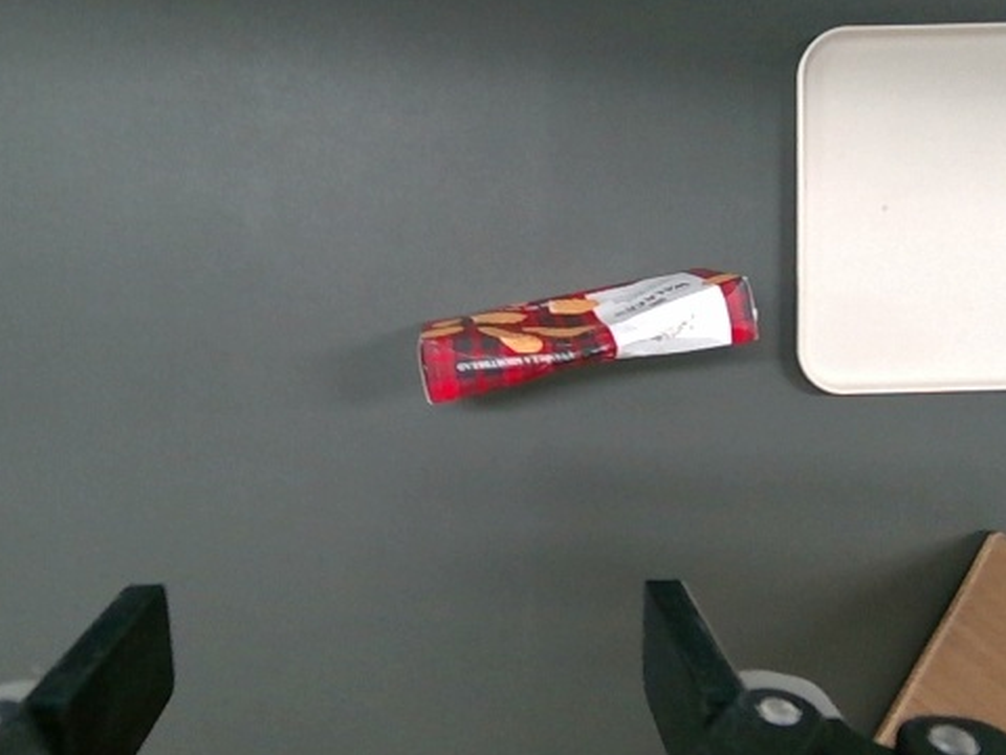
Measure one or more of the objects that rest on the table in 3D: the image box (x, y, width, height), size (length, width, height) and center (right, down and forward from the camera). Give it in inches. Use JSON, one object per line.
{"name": "red snack box", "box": [419, 268, 338, 135], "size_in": [8.2, 1.9, 4.4], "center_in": [2.0, -1.3, 21.8]}

